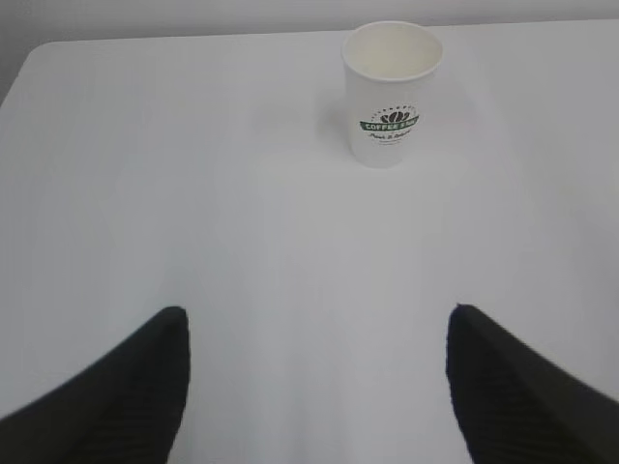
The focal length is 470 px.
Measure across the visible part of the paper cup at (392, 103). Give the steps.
Real span ≈ 12.4 cm
Opposite edges: (392, 21), (392, 165)
Apparent span = 165 − 21 = 144 px
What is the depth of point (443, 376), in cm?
32.5
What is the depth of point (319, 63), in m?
0.561
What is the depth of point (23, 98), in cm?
52.3
